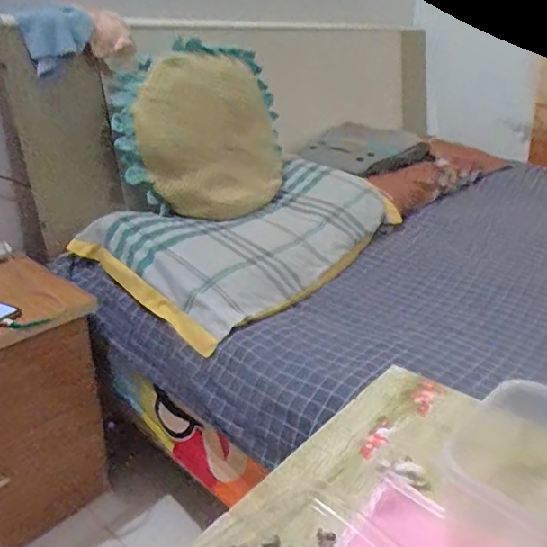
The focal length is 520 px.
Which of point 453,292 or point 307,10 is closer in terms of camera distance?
point 453,292

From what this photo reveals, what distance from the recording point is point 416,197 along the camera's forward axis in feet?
4.701

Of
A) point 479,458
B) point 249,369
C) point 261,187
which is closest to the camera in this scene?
point 479,458

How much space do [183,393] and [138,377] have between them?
0.317 ft

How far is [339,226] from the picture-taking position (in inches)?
46.77

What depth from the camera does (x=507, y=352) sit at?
0.861m

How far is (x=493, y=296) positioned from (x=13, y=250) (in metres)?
0.958

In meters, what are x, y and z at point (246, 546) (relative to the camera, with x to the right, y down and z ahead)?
(-0.021, 0.215, 0.411)

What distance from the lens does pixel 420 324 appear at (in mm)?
928

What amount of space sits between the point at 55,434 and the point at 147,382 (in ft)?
0.654

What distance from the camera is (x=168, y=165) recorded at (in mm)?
1097

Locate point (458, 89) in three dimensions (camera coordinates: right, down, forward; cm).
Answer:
(81.1, -80.7, 228.5)

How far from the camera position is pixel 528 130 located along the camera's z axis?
6.685 ft

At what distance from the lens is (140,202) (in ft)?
3.714

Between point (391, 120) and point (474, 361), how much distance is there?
1.452 m

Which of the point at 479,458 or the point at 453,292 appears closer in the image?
the point at 479,458

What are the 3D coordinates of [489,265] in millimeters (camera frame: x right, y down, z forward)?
(473, -17, 1139)

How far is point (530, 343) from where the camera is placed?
2.909 ft

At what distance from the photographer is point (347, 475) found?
490 mm

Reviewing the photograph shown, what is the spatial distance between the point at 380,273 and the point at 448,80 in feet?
5.224

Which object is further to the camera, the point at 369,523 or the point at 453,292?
the point at 453,292

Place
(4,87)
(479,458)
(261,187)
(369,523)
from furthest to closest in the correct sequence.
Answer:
(4,87) > (261,187) > (479,458) > (369,523)

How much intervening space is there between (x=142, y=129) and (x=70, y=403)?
600mm
